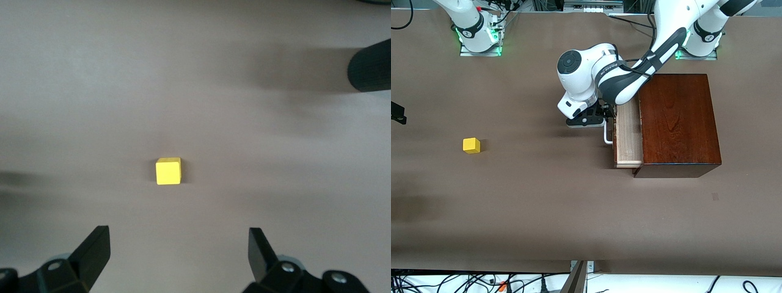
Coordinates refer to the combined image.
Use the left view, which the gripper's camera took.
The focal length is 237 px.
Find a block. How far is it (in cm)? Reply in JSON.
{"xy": [168, 171], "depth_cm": 50.5}
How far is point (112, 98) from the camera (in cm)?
52.7
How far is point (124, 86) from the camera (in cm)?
52.3
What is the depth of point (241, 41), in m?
0.51
